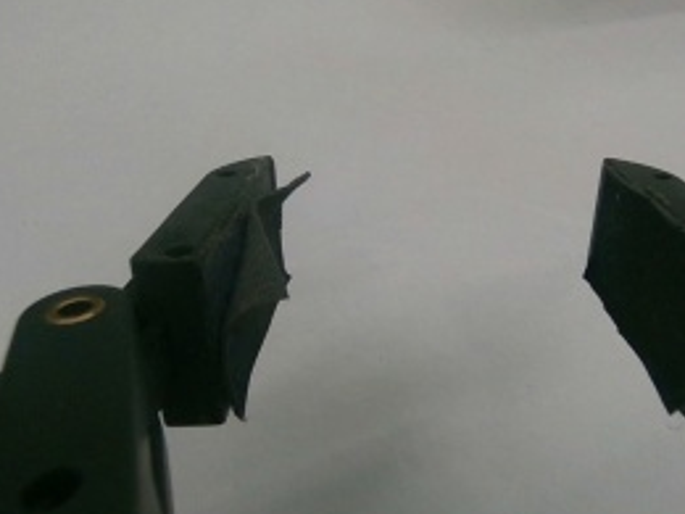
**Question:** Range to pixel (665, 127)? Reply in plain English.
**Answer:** Around 21.1 centimeters.

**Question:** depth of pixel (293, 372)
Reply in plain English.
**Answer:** The depth is 14.5 centimeters.

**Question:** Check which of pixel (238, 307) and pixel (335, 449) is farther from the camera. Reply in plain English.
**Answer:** Pixel (335, 449) is deeper.

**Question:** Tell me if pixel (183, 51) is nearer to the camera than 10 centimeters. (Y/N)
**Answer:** N

